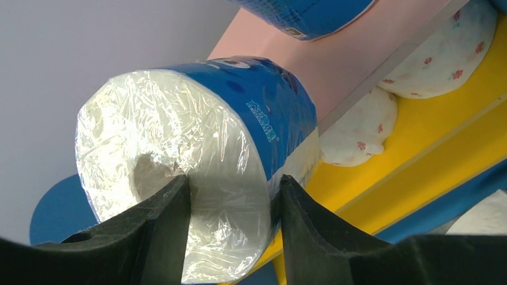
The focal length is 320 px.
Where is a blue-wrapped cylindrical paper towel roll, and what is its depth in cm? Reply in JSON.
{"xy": [211, 120], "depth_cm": 12.6}
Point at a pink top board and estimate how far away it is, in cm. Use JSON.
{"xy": [339, 63], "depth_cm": 22.0}
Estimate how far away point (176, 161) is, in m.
0.137
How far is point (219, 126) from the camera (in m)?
0.126
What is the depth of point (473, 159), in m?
0.369
